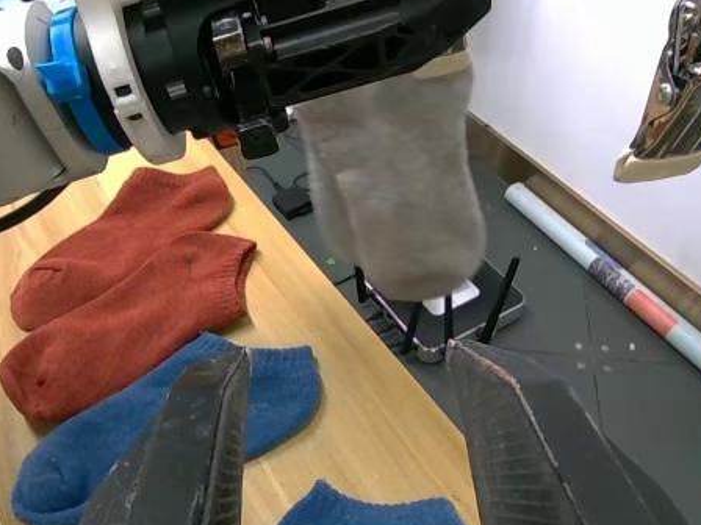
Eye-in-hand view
Prompt: Is the camera closer to pixel (x=58, y=341) than to pixel (x=30, y=38)? Reply YES or NO.
Response: NO

Prompt: Tell me the distance from the viewpoint to pixel (x=41, y=442).
Response: 11.9 inches or so.

Prompt: Work out how much farther pixel (x=136, y=357) lies from the camera than pixel (x=229, y=458) does.
Response: Just about 11.1 inches.

Prompt: Of pixel (x=445, y=474) and pixel (x=177, y=432), which is a longer way from the camera?
Response: Pixel (x=445, y=474) is the more distant one.

Prompt: Distance, pixel (x=30, y=38) to pixel (x=445, y=474)?
Response: 9.9 inches or so.

Prompt: Based on this photo, what's the distance between pixel (x=136, y=357) and pixel (x=58, y=341)?
Response: They're about 2.0 inches apart.

